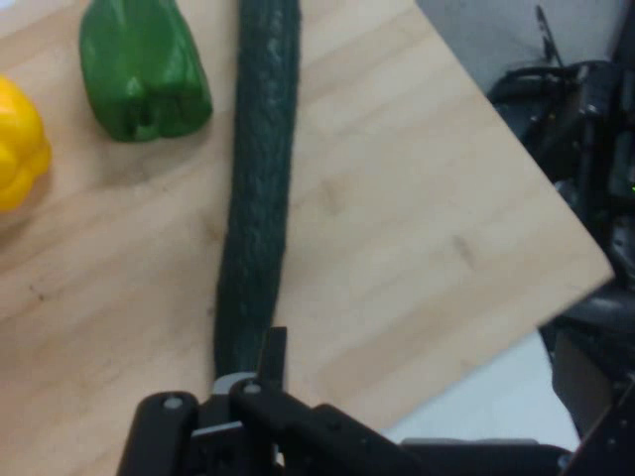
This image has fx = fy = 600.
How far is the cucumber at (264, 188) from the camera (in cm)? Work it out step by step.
Real span: about 3.2 cm
Opposite edges: (232, 186), (288, 191)
Span in the image = sqrt((288 - 232)^2 + (191 - 186)^2) = 56 px
Distance from the camera = focal length * real span / span in the image = 600 * 3.2 / 56 = 34.3 cm
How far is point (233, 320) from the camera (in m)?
0.325
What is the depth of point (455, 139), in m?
0.385
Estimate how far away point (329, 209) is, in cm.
37.1
